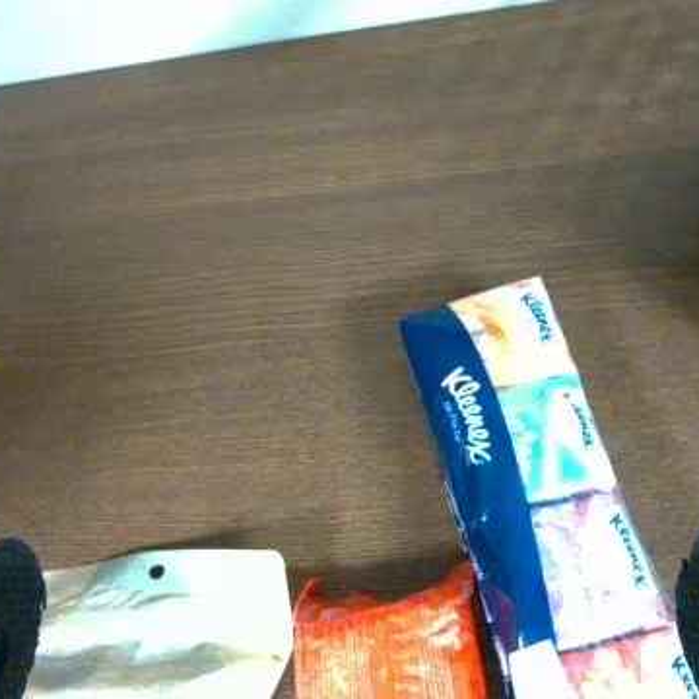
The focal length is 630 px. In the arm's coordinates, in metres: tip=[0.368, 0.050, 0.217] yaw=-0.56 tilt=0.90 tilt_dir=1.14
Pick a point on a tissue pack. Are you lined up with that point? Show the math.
Tissue pack: pixel (532, 466)
Spot straight below the gripper: (442, 622)
Error right in the image ≈ 0.040 m
Error up in the image ≈ 0.059 m
Image right, in the arm's axes = (cos(yaw), sin(yaw)) = (cos(-0.56), sin(-0.56)) = (0.847, -0.531)
Image up, in the arm's axes = (-sin(yaw), cos(yaw)) = (0.531, 0.847)
Move = error right × image right + error up × image up = 0.040 × (0.847, -0.531) + 0.059 × (0.531, 0.847) = (0.065, 0.029) m
New position = tip + move = (0.368, 0.050) + (0.065, 0.029) = (0.433, 0.079) m
Distance to move = √(0.065² + 0.029²) = 0.071 m
Lined up (within 0.02 m)? 0.071 ≥ 0.02, so no
